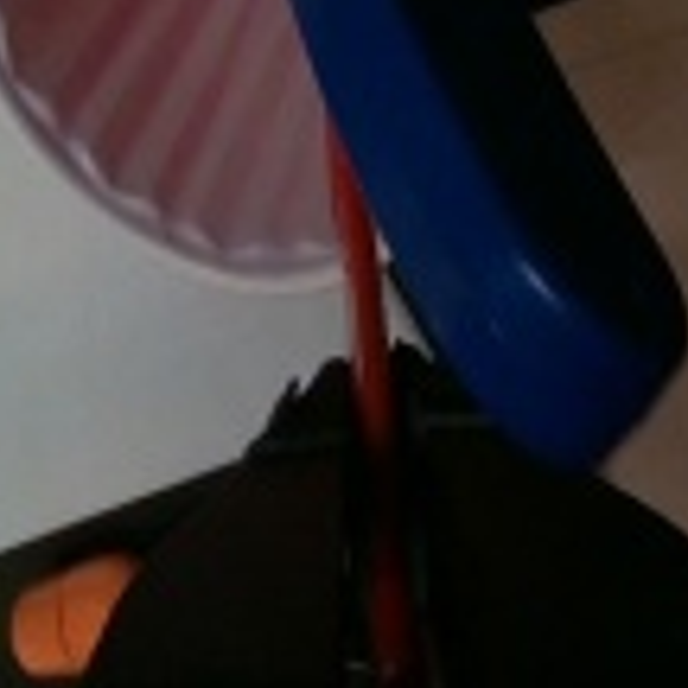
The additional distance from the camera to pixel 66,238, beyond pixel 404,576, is 9.5 inches.
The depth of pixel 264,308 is 13.8 inches.
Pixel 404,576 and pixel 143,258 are 9.9 inches apart.
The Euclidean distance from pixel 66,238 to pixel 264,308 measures 3.1 inches.
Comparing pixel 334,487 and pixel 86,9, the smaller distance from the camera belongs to pixel 334,487.
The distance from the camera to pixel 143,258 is 14.0 inches.
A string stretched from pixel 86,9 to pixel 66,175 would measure 1.1 inches.
